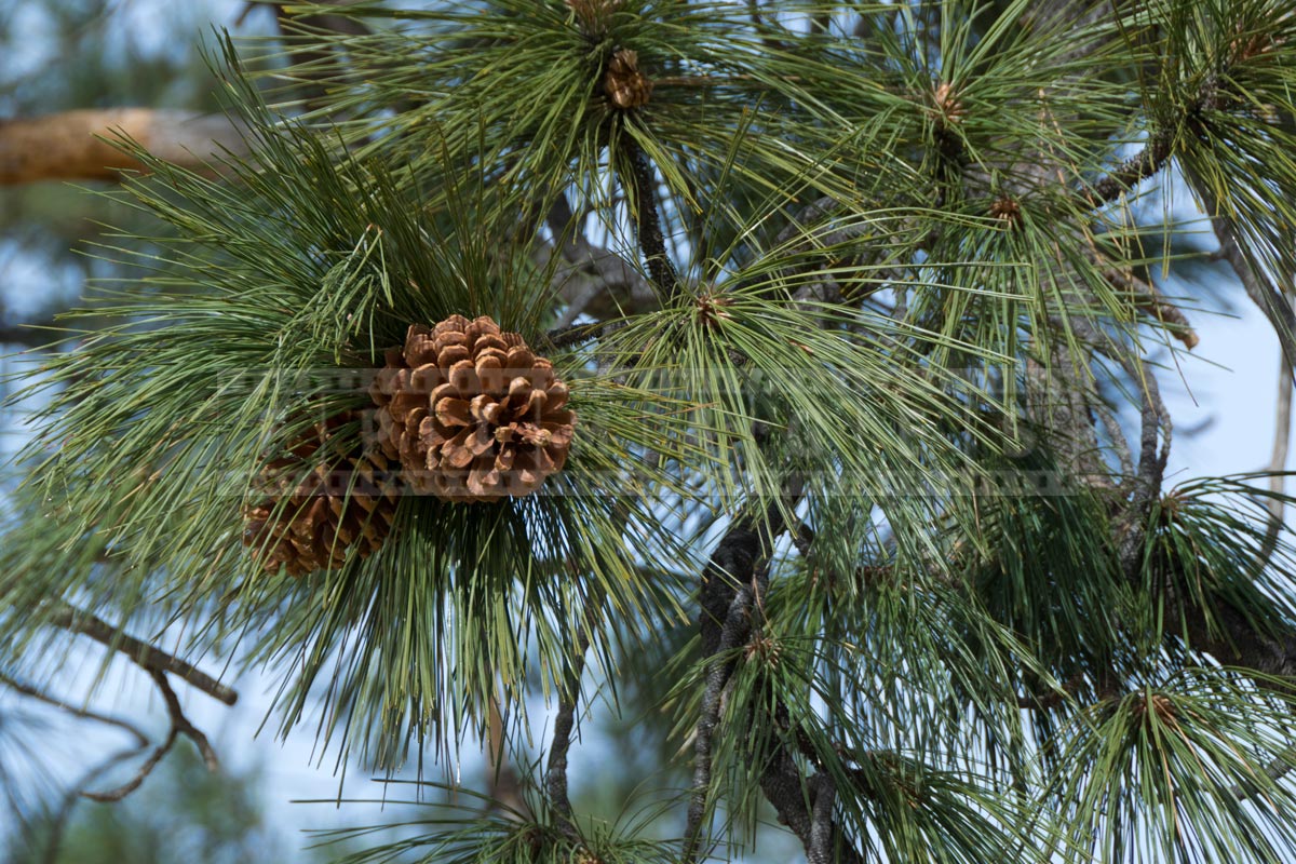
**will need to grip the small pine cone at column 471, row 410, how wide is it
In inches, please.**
3.4

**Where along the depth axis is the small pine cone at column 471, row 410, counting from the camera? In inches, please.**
36.8

